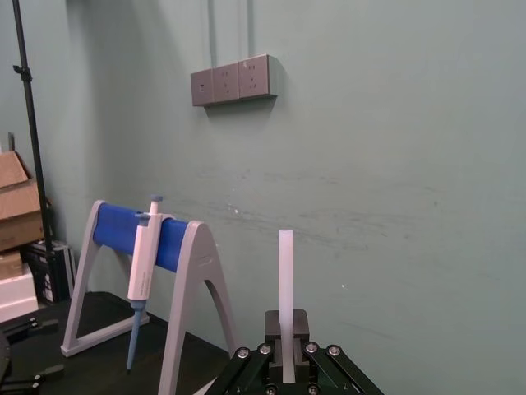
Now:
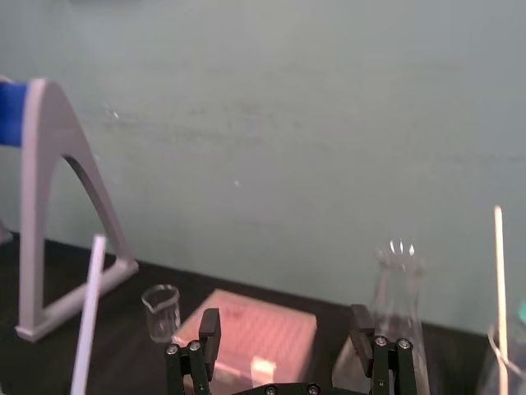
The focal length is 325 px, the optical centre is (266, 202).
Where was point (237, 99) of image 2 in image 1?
[347, 208]
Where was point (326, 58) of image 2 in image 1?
[440, 176]
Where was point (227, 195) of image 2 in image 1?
[332, 296]
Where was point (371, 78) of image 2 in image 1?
[493, 198]
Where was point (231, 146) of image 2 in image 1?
[339, 250]
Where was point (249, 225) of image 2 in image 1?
[353, 329]
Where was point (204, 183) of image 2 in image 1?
[310, 281]
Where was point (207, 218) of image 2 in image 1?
[311, 315]
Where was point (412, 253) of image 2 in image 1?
out of view
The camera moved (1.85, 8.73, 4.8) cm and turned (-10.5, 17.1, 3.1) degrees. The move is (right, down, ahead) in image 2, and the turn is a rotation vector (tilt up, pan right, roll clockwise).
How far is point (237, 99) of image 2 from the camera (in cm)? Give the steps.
Same point in image 1: (347, 208)
Lens distortion: small
Corrected for the turn = (347, 208) rotated by (10.5, -17.1, -3.1) degrees = (247, 146)
Disparity in y = 146 - 99 = 47 px
Pixels from centre = 146 - 202 = -56 px
Depth = (focal length * move down - pixels from centre * move ahead) / disparity = (325 * 8.73 - (-56) * 4.8) / 47 = (2837.25 - (-268.8)) / 47 = 3106.05 / 47 = 66.1 cm
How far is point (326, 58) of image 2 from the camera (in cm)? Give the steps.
Same point in image 1: (440, 176)
Lens distortion: small
Corrected for the turn = (440, 176) rotated by (10.5, -17.1, -3.1) degrees = (330, 114)
Disparity in y = 114 - 58 = 56 px
Pixels from centre = 114 - 202 = -88 px
Depth = (focal length * move down - pixels from centre * move ahead) / disparity = (325 * 8.73 - (-88) * 4.8) / 56 = (2837.25 - (-422.4)) / 56 = 3259.65 / 56 = 58.2 cm
